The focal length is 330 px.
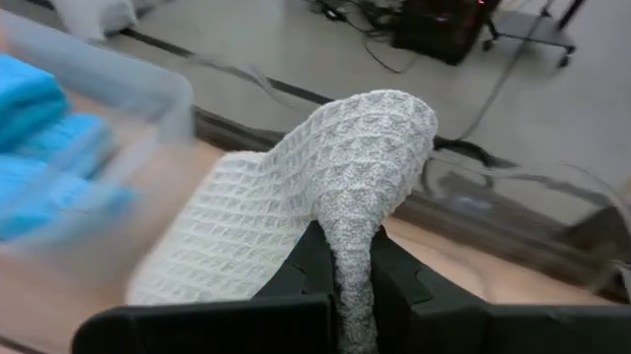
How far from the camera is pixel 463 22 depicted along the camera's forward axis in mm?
1955

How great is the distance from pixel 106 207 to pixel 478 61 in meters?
2.474

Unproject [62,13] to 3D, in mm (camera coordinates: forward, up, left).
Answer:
(1687, 833, 1290)

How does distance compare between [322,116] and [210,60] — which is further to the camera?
[210,60]

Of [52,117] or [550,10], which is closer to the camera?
[52,117]

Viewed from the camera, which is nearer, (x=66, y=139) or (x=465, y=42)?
(x=66, y=139)

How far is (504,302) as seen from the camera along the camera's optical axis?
0.772ft

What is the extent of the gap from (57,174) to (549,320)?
0.255 meters

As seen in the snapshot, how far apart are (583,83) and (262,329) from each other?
113.33 inches

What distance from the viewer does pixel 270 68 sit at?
1838 mm

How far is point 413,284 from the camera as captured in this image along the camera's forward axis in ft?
0.212

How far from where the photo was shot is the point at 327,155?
0.100 metres

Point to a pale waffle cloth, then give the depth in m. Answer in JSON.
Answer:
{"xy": [326, 188], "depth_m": 0.093}

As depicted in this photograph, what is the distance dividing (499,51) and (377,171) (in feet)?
8.923

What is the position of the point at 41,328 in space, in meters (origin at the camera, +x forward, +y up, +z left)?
(0.194, -0.090, 0.163)

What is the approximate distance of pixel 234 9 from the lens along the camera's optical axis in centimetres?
221.4

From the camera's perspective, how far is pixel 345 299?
0.077 m

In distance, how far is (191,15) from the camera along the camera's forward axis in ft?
6.895
